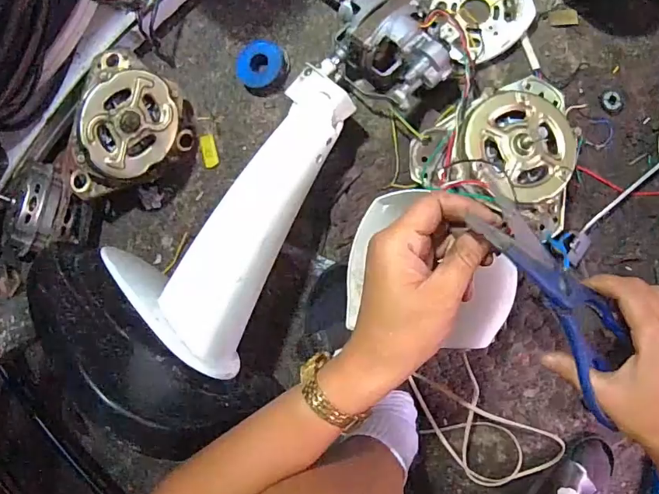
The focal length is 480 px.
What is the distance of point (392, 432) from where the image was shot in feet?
1.445

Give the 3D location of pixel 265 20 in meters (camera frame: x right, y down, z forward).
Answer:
(-0.088, -0.263, 0.522)

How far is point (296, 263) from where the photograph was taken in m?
0.572

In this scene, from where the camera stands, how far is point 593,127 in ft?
1.477

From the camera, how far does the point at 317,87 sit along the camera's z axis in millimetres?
435

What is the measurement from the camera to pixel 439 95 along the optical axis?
1.652ft

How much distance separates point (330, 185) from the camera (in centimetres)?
54.2

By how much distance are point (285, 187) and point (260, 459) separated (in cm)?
22.6

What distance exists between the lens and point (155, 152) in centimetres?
47.7

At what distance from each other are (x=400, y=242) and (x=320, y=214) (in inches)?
11.03

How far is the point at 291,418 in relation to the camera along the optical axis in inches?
11.85

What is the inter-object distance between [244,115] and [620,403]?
1.584 ft

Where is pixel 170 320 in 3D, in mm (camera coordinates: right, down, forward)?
(-145, 62, 412)

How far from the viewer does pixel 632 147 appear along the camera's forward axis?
44.5 centimetres

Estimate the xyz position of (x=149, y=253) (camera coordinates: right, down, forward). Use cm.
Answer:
(-24.0, 0.6, 60.3)
